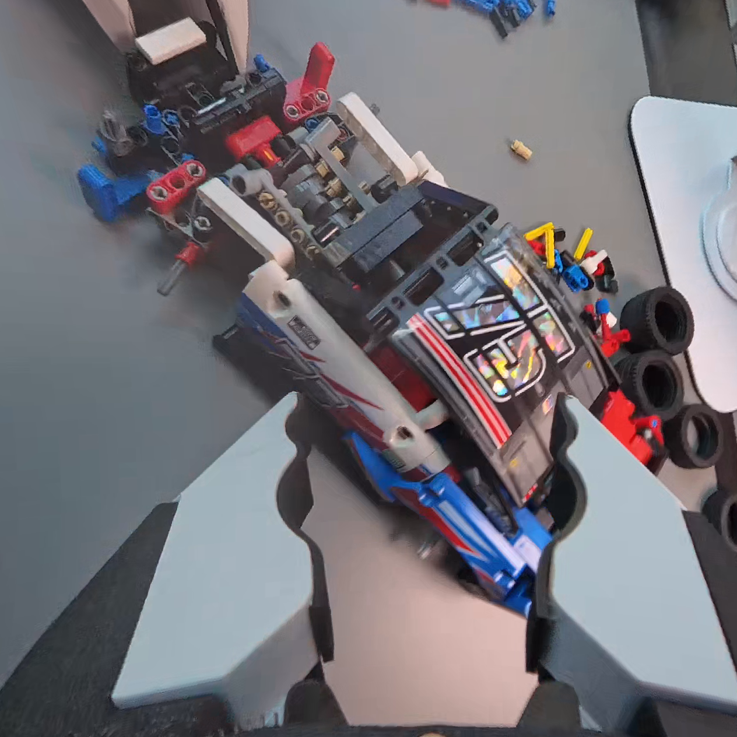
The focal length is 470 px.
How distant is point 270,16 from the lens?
0.255 metres

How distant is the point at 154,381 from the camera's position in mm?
198

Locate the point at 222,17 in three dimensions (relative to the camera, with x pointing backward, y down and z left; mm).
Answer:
(-210, -127, 50)

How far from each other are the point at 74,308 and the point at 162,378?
38 millimetres

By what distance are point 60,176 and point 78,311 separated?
5.1cm

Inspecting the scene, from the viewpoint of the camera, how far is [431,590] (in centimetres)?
20.8

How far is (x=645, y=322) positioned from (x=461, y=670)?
0.220 m

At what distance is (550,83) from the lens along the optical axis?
0.310m

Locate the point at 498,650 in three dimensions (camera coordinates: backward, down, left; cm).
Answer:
(-21.0, 14.4, -6.6)

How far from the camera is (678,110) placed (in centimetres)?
34.4

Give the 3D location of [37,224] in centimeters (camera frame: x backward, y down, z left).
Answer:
(-20.1, -4.8, 11.6)

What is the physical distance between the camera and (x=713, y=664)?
0.051 meters

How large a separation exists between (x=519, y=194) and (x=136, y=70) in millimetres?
188

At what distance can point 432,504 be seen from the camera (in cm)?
17.5

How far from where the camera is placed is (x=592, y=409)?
0.625 ft

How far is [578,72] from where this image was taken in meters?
0.321
